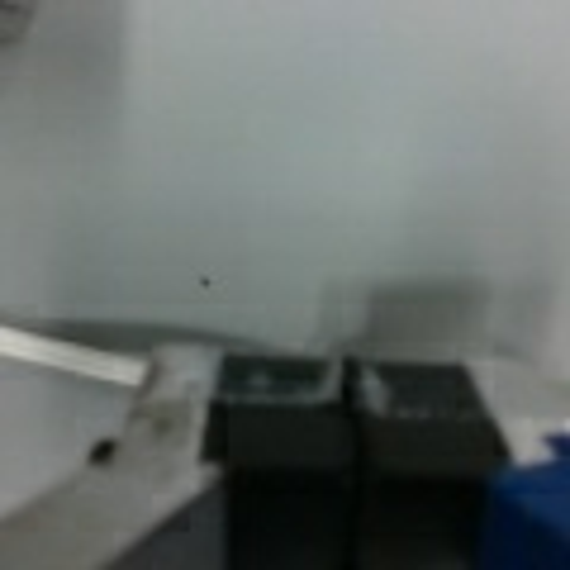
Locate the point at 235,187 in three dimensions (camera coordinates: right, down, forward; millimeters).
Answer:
(-18, -29, 176)

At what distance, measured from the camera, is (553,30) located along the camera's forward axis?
0.168 meters

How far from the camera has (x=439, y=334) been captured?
0.601ft

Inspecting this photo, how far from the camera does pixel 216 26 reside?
0.168 m

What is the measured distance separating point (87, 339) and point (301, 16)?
0.313 ft

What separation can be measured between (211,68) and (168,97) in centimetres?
1.2

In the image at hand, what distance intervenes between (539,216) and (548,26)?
0.142 feet

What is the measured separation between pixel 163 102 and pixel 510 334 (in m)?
0.103

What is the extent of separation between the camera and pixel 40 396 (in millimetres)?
192

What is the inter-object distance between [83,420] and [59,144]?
2.82 inches

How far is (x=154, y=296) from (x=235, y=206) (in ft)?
0.102

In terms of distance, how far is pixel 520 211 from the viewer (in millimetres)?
177

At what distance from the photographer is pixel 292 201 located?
0.176 m

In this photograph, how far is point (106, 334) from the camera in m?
0.186

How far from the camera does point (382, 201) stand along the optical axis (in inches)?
6.94

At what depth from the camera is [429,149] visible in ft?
0.569

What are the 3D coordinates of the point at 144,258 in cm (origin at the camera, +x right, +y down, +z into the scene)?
(-4.1, -1.2, 18.0)

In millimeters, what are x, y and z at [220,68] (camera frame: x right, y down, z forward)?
(-21, -56, 170)
